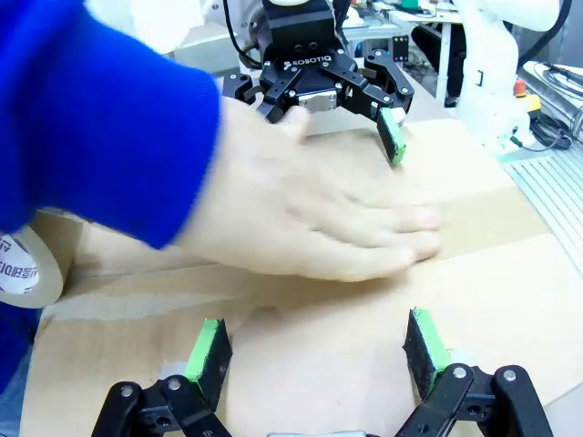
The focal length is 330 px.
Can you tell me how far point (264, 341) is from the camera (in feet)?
0.531

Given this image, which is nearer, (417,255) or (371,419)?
(371,419)

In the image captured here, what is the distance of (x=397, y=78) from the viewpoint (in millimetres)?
265

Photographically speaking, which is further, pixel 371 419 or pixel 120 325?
pixel 120 325

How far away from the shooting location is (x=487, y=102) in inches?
18.59

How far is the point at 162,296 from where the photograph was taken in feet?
0.618

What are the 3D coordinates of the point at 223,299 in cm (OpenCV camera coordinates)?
(-3.5, 4.2, 18.4)

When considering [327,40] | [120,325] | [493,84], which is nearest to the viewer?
[120,325]

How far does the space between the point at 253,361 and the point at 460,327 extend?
11.1cm

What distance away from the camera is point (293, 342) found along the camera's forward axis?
160mm

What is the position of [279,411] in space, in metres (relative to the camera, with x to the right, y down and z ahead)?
(-0.002, 0.084, 0.133)

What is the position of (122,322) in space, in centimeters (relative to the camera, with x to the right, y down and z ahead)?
(-9.6, 5.8, 17.5)

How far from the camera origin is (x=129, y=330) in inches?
6.72

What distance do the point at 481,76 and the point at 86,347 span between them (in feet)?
2.086

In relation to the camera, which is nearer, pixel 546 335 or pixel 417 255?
pixel 546 335

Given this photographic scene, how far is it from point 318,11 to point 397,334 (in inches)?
9.91

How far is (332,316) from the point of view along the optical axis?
0.557 feet

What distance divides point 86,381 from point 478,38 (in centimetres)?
66.1

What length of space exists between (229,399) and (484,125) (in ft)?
1.898

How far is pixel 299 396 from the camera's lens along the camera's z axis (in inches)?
5.46

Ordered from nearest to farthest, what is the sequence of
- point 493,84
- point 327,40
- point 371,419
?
point 371,419, point 327,40, point 493,84

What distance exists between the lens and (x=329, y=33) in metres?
0.255
